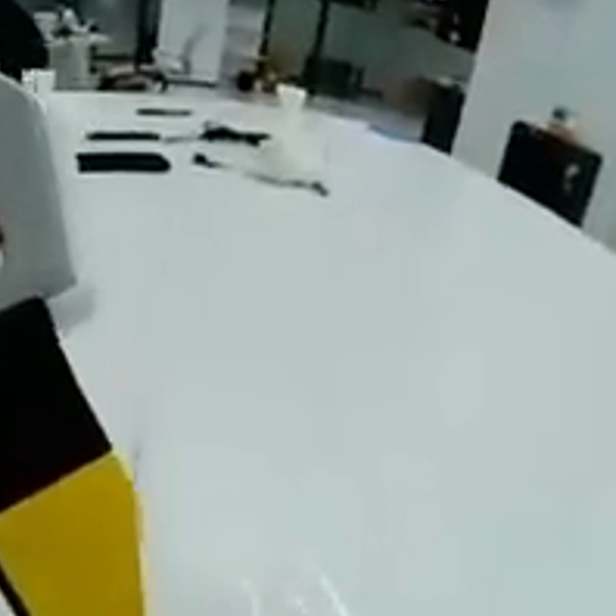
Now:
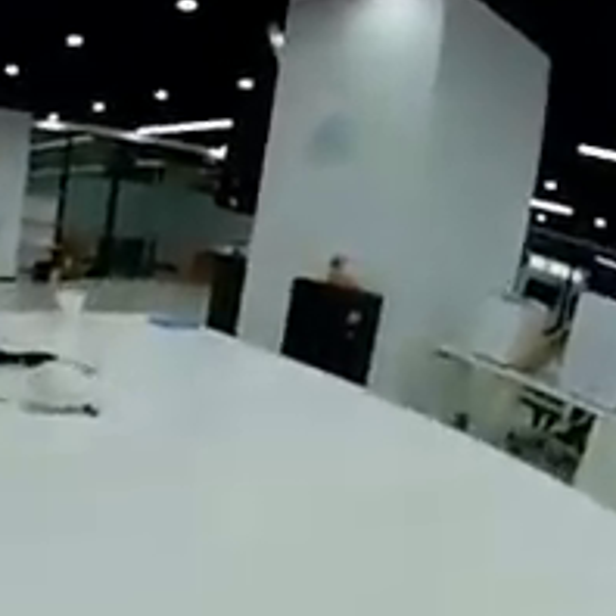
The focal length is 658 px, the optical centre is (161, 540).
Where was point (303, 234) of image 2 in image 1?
[526, 81]
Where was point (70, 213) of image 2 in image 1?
[277, 27]
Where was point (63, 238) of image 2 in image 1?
[269, 51]
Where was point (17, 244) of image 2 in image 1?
[220, 51]
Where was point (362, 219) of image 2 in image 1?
[588, 76]
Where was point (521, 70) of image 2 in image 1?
out of view
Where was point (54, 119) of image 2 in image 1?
out of view
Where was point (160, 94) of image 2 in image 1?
out of view
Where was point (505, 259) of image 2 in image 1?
out of view
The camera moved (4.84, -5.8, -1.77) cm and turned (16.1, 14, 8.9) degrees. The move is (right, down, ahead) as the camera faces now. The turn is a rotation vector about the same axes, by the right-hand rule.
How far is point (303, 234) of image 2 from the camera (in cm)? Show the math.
Match in image 1: (526, 81)
Lens distortion: too large to triangulate
Depth: about 261.5 cm
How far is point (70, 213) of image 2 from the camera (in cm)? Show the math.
Match in image 1: (277, 27)
Lens distortion: too large to triangulate
Depth: about 524.0 cm
